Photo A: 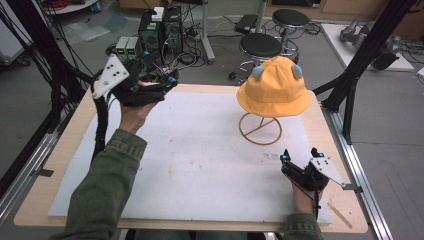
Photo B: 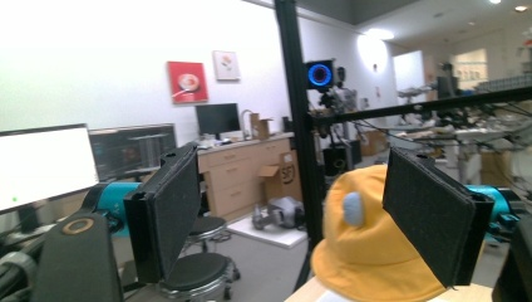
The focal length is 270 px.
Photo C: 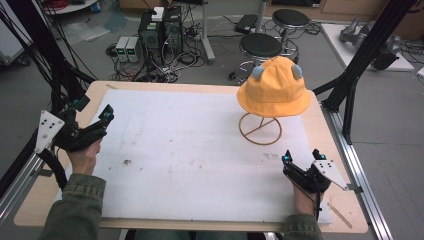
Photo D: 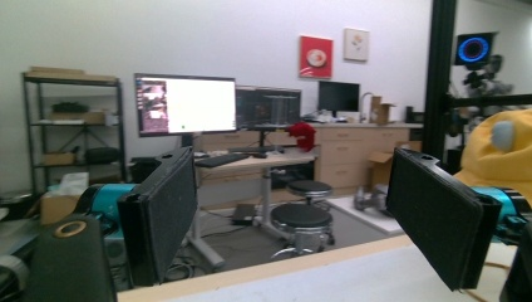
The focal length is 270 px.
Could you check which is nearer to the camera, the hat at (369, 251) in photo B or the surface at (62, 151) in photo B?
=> The closer one is the hat at (369, 251) in photo B.
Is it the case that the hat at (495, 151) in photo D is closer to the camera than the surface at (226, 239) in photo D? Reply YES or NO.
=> YES
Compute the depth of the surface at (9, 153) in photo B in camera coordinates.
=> 4.1 feet or so.
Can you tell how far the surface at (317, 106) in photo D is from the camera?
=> That's 11.8 feet.
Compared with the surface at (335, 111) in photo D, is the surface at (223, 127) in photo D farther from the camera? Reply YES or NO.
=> NO
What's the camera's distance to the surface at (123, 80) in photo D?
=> Its depth is about 9.1 feet.
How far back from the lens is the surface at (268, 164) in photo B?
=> Roughly 11.6 feet.
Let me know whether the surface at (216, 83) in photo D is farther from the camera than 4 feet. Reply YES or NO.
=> YES
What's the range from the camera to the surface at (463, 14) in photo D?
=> Maybe 13.7 feet.
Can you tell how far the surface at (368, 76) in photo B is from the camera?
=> 20.4 feet from the camera.
